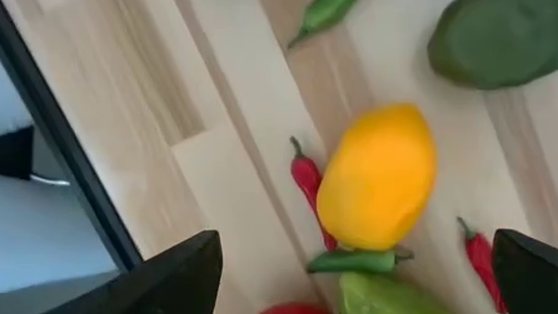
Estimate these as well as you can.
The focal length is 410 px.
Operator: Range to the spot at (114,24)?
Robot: 25 centimetres, roughly.
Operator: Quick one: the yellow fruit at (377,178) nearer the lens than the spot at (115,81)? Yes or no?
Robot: Yes
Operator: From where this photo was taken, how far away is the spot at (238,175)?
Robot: Its depth is about 25 centimetres.
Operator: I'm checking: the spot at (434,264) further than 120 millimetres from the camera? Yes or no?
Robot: Yes
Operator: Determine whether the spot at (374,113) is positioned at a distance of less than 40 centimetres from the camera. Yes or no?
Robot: Yes
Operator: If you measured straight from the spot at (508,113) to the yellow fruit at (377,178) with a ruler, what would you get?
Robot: About 9 centimetres apart.
